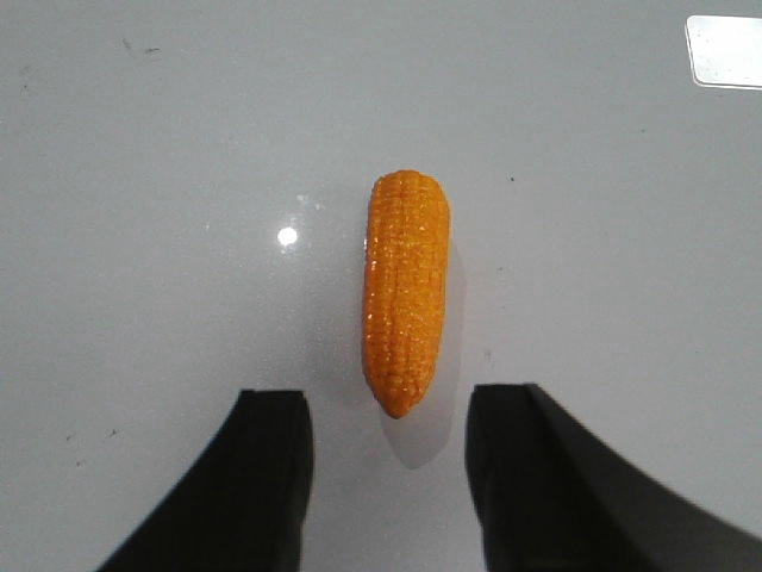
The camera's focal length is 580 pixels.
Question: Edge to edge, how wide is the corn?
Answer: 4.1 cm

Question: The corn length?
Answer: 13.3 cm

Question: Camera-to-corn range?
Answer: 31.0 cm

